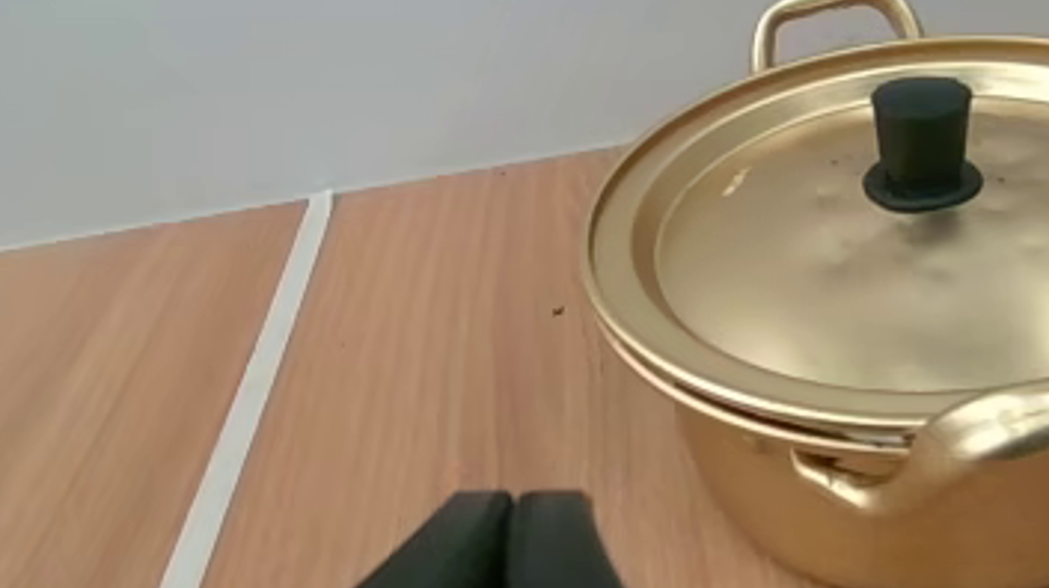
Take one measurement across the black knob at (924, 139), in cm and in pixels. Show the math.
Real span: about 3.0 cm
Opposite edges: (924, 78), (924, 209)
Span in pixels = 209 - 78 = 131 px
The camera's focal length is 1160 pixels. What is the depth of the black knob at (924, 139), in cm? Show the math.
Depth = focal length * real span / span in pixels = 1160 * 3.0 / 131 = 26.6 cm
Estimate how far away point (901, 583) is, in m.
0.259
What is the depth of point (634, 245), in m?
0.285
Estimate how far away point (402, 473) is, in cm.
34.0
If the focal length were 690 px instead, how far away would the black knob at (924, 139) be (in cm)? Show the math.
Depth = focal length * real span / span in pixels = 690 * 3.0 / 131 = 15.8 cm
